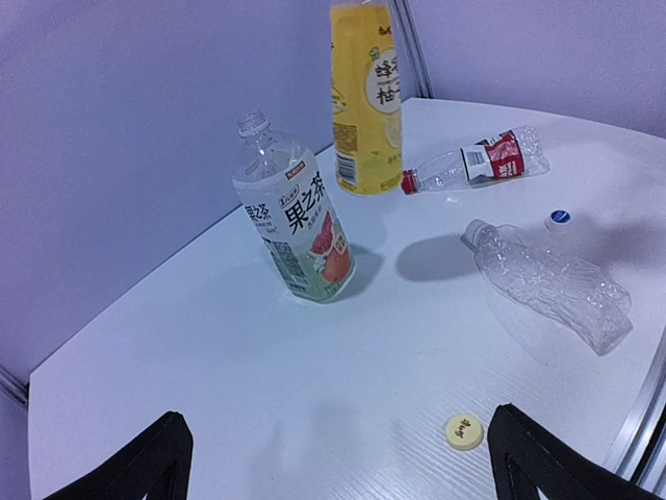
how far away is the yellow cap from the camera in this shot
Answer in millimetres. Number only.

244

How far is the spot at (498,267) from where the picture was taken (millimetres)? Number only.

363

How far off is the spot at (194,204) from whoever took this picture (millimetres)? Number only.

633

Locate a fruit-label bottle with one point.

(297,224)

